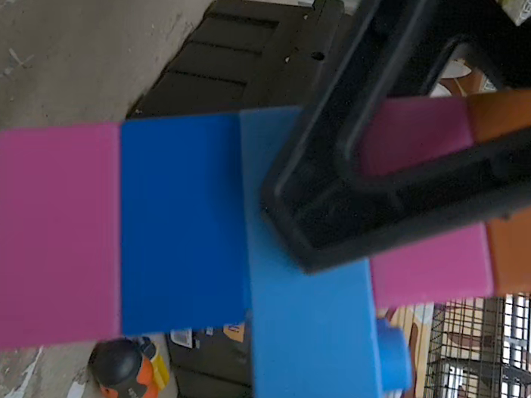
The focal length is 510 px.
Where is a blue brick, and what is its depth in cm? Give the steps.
Position in the image: (184, 237)
Edge pixels: (121, 228), (244, 220)
Apparent span = √((244 - 121)² + (228 - 220)²) = 123 px
Physical span ≈ 1.9 cm
Depth = focal length · physical span / apparent span = 510 · 1.9 / 123 = 7.9 cm
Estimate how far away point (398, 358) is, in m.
0.081
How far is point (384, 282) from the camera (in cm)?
8.0
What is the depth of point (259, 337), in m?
0.076
